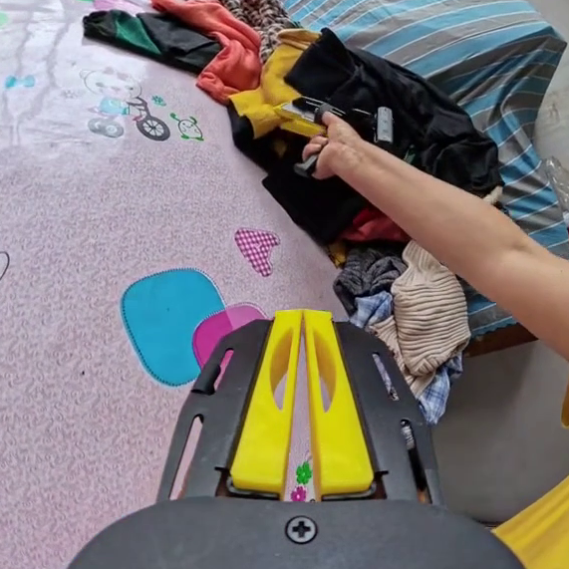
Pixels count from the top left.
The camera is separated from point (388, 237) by 29.0 inches.
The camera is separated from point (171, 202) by 15.6 inches.
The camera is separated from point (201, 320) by 14.4 inches.
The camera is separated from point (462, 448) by 72.6 inches.
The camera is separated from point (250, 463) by 2.4 inches.
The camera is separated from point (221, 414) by 2.9 inches.
